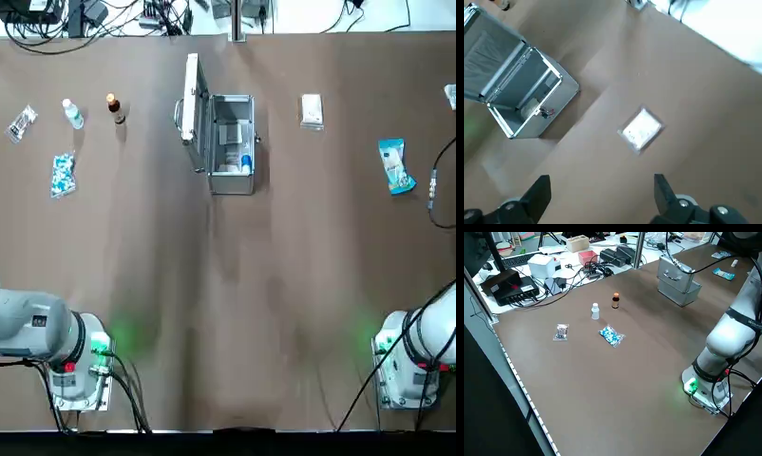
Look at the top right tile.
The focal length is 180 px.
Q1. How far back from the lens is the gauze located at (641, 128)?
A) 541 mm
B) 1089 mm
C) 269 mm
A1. A) 541 mm

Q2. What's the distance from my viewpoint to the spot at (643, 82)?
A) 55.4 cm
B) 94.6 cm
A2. A) 55.4 cm

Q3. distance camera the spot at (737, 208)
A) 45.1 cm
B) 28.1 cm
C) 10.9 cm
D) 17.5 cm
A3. A) 45.1 cm

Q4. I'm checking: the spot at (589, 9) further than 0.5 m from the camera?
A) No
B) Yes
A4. B) Yes

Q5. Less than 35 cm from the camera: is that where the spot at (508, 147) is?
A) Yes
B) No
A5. B) No

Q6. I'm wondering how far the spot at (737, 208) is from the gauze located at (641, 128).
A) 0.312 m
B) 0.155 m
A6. A) 0.312 m

